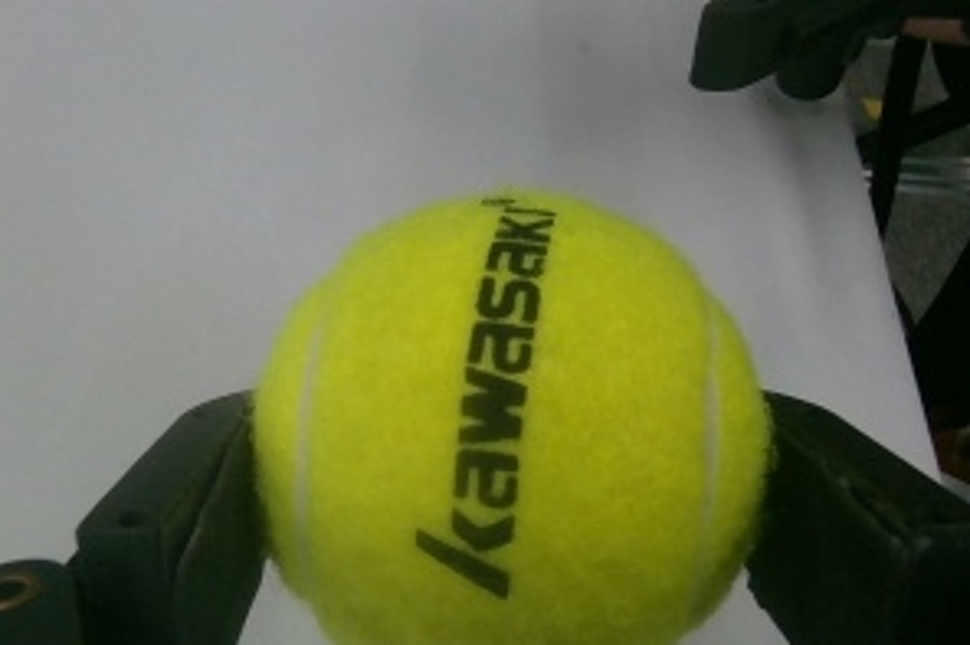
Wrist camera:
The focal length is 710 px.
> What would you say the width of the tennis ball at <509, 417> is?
5.0 cm
